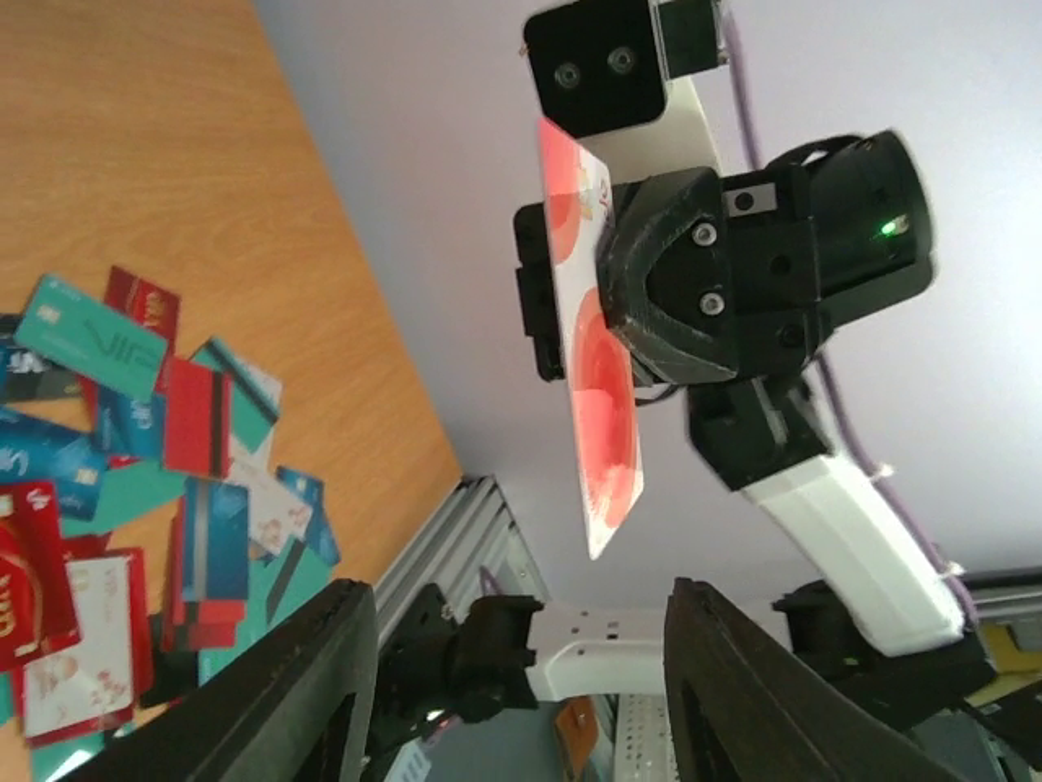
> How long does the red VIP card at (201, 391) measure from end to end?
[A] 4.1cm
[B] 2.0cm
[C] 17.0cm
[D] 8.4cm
D
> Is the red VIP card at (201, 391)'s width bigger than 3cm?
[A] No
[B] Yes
B
